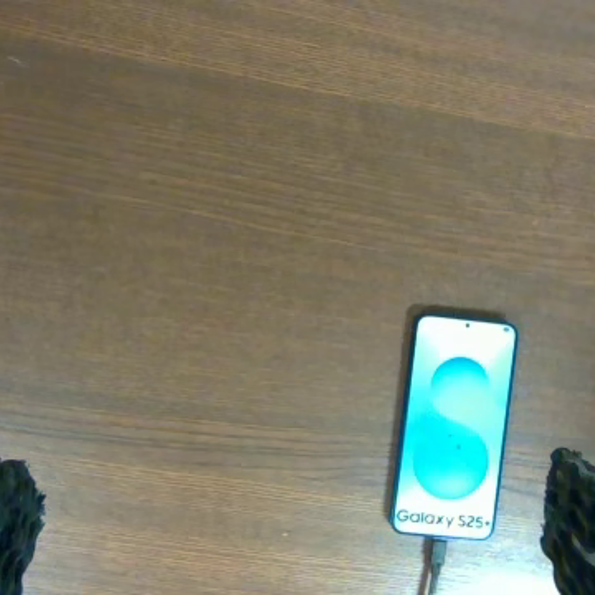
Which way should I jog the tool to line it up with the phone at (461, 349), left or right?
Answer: right
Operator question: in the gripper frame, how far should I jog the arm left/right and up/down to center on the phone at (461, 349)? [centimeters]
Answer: right by 11.9 cm, then down by 12.8 cm
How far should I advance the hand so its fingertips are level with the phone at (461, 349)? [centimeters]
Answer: 25.6 cm
